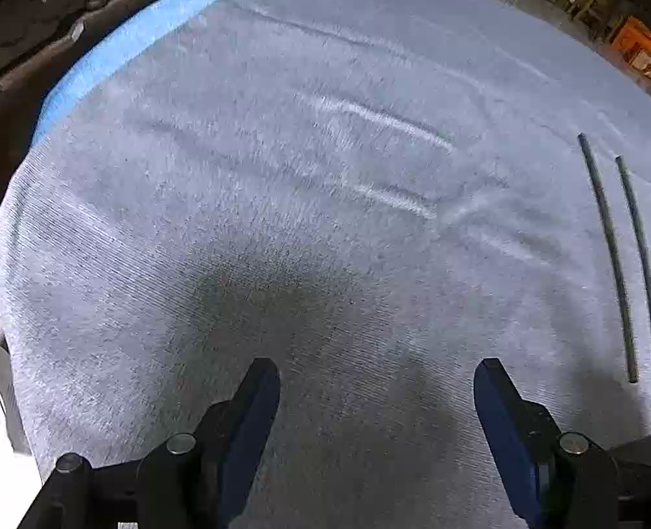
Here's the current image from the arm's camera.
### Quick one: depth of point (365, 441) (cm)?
14.9 centimetres.

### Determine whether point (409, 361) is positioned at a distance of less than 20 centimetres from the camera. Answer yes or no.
Yes.

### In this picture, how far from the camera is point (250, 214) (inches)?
7.7 inches.

